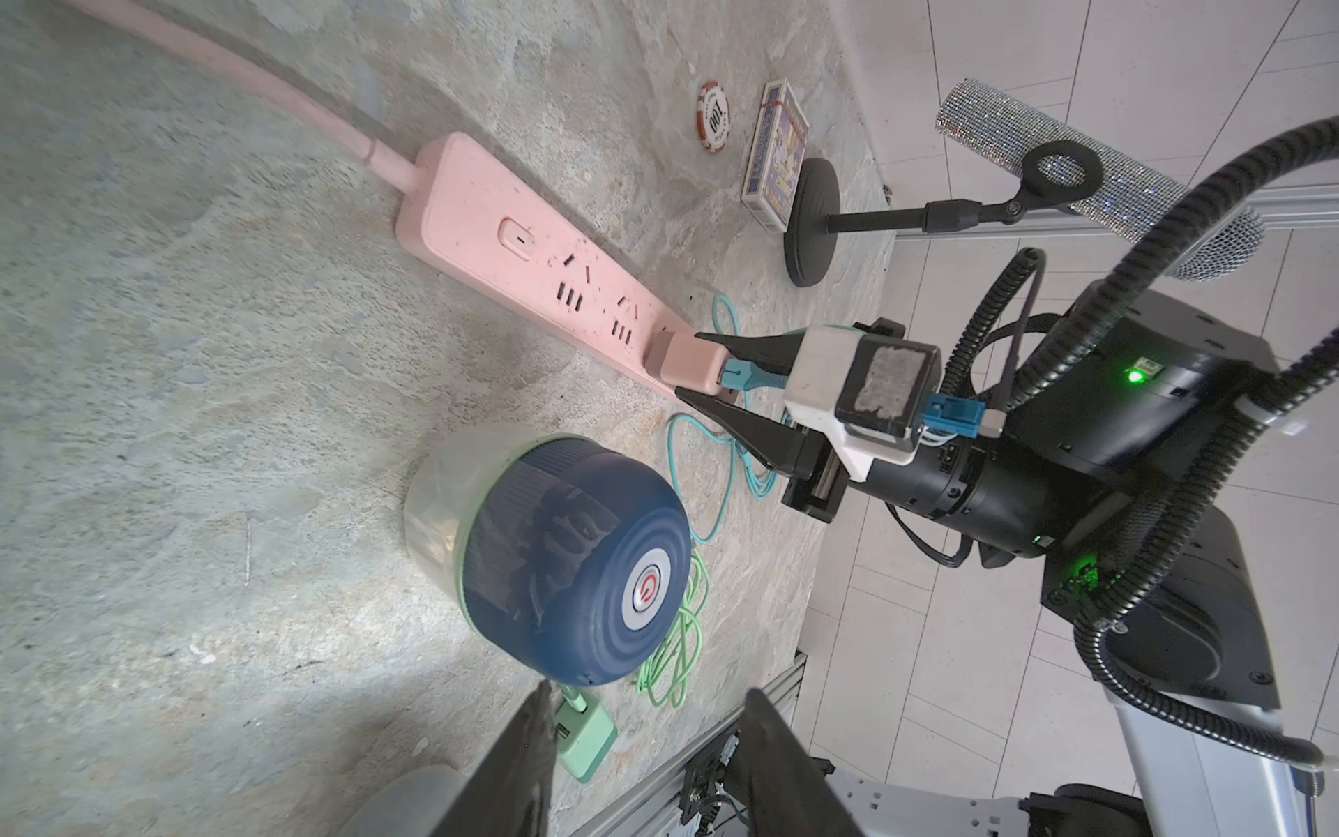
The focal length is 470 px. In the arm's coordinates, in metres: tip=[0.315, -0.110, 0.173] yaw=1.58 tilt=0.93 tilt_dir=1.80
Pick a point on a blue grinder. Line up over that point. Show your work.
Blue grinder: at (573, 559)
Where the gripper would land: (334, 502)
Gap right in the image ≈ 0.029 m
Gap up in the image ≈ -0.001 m
Image right, in the arm's axes = (cos(yaw), sin(yaw)) = (cos(1.58), sin(1.58)) = (-0.009, 1.000)
Image up, in the arm's axes = (-sin(yaw), cos(yaw)) = (-1.000, -0.009)
Move = gap right × image right + gap up × image up = 0.029 × (-0.009, 1.000) + (-0.001) × (-1.000, -0.009) = (0.001, 0.029) m
Target = tip + move = (0.315, -0.110) + (0.001, 0.029) = (0.316, -0.081) m
Length of the move = √(0.001² + 0.029²) = 0.029 m
Lined up to begin with (within 0.02 m)? 0.029 ≥ 0.02, so no
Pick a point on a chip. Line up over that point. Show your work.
Chip: at (714, 115)
Where the gripper would land: (334, 502)
Gap right in the image ≈ 0.264 m
Gap up in the image ≈ 0.185 m
Image right, in the arm's axes = (cos(yaw), sin(yaw)) = (cos(1.58), sin(1.58)) = (-0.009, 1.000)
Image up, in the arm's axes = (-sin(yaw), cos(yaw)) = (-1.000, -0.009)
Move = gap right × image right + gap up × image up = 0.264 × (-0.009, 1.000) + 0.185 × (-1.000, -0.009) = (-0.187, 0.262) m
Target = tip + move = (0.315, -0.110) + (-0.187, 0.262) = (0.128, 0.152) m
Length of the move = √((-0.187)² + 0.262²) = 0.322 m
Lined up to begin with (within 0.02 m)? 0.322 ≥ 0.02, so no
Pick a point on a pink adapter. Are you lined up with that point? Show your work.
Pink adapter: at (680, 360)
Where the gripper would land: (334, 502)
Gap right in the image ≈ 0.171 m
Gap up in the image ≈ 0.037 m
Image right, in the arm's axes = (cos(yaw), sin(yaw)) = (cos(1.58), sin(1.58)) = (-0.009, 1.000)
Image up, in the arm's axes = (-sin(yaw), cos(yaw)) = (-1.000, -0.009)
Move = gap right × image right + gap up × image up = 0.171 × (-0.009, 1.000) + 0.037 × (-1.000, -0.009) = (-0.039, 0.171) m
Target = tip + move = (0.315, -0.110) + (-0.039, 0.171) = (0.276, 0.061) m
Length of the move = √((-0.039)² + 0.171²) = 0.175 m
Lined up (within 0.02 m)? 0.175 ≥ 0.02, so no
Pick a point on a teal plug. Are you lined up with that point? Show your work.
Teal plug: at (745, 376)
Where the gripper would land: (334, 502)
Gap right in the image ≈ 0.191 m
Gap up in the image ≈ 0.029 m
Image right, in the arm's axes = (cos(yaw), sin(yaw)) = (cos(1.58), sin(1.58)) = (-0.009, 1.000)
Image up, in the arm's axes = (-sin(yaw), cos(yaw)) = (-1.000, -0.009)
Move = gap right × image right + gap up × image up = 0.191 × (-0.009, 1.000) + 0.029 × (-1.000, -0.009) = (-0.031, 0.191) m
Target = tip + move = (0.315, -0.110) + (-0.031, 0.191) = (0.284, 0.081) m
Length of the move = √((-0.031)² + 0.191²) = 0.193 m
Lined up (within 0.02 m)? 0.193 ≥ 0.02, so no
